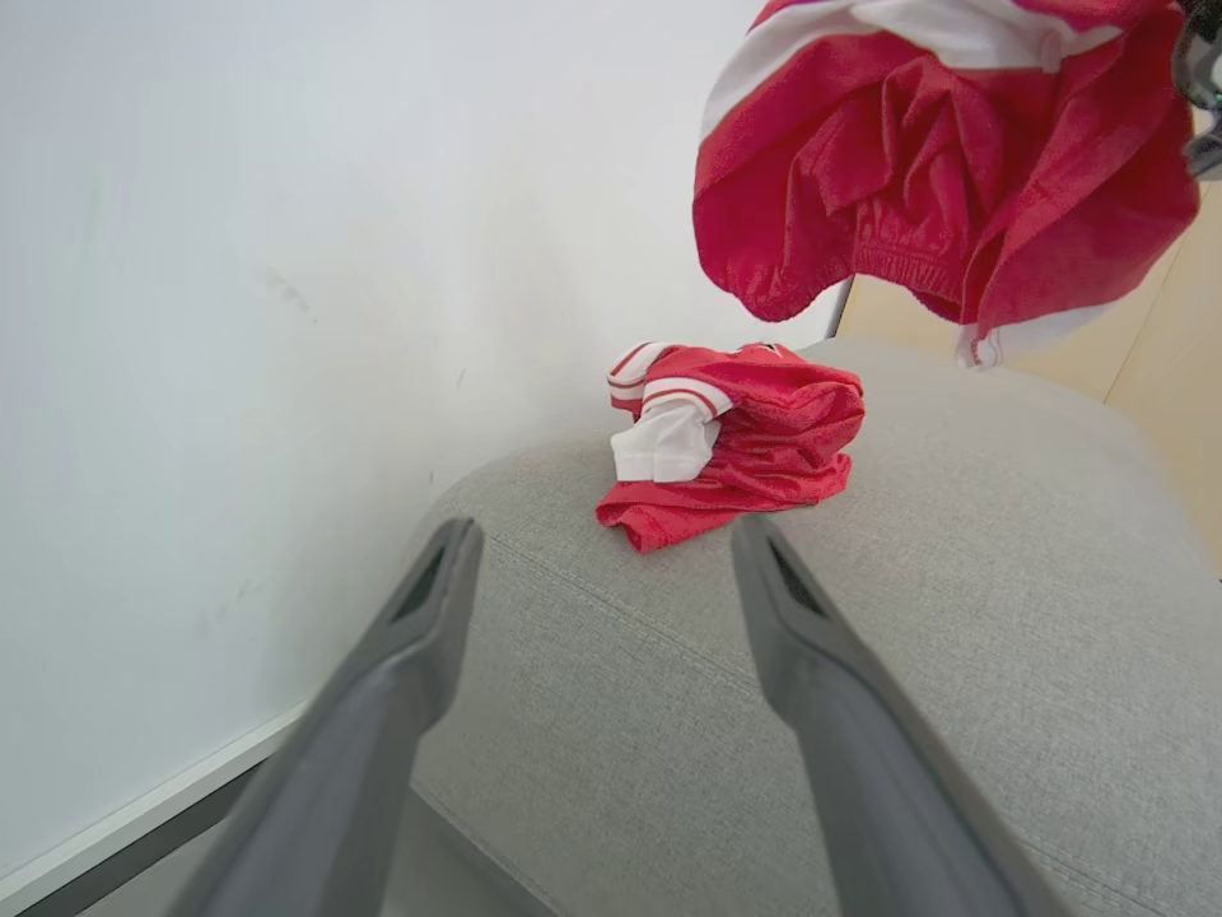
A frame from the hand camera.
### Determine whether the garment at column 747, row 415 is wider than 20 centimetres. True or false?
False

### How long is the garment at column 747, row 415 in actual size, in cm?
15.1 centimetres

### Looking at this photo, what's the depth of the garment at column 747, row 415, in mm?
415 millimetres

